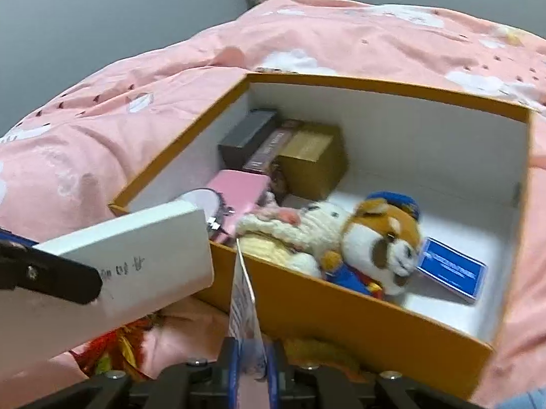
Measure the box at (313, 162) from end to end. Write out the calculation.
Physical size ≈ 8.5 cm
Endpoints: (290, 193), (339, 129)
Apparent size = √((339 - 290)² + (193 - 129)²) = 81 px
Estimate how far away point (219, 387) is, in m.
0.10
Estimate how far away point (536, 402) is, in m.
0.14
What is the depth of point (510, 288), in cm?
17.3
